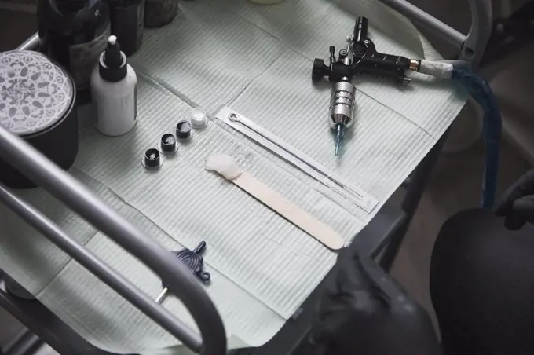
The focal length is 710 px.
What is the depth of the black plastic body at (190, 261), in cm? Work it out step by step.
Endpoints: (194, 248), (207, 284)
Real size ≈ 3.9 cm
Apparent size = √((207 − 194)² + (284 − 248)²) = 38 px
Depth = focal length × real size ÷ apparent size = 710 × 3.9 ÷ 38 = 72.9 cm
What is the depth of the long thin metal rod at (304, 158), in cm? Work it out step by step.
Endpoints: (220, 109), (374, 206)
Real size ≈ 21.3 cm
Apparent size = √((374 − 220)² + (206 − 109)²) = 182 px
Depth = focal length × real size ÷ apparent size = 710 × 21.3 ÷ 182 = 83.1 cm
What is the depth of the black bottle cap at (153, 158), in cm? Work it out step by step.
Endpoints: (152, 148), (152, 168)
Real size ≈ 2.3 cm
Apparent size = 168 − 148 = 20 px
Depth = focal length × real size ÷ apparent size = 710 × 2.3 ÷ 20 = 81.6 cm
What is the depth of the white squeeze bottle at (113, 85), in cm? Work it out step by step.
Endpoints: (113, 35), (113, 136)
Real size ≈ 10.9 cm
Apparent size = 136 − 35 = 101 px
Depth = focal length × real size ÷ apparent size = 710 × 10.9 ÷ 101 = 76.6 cm
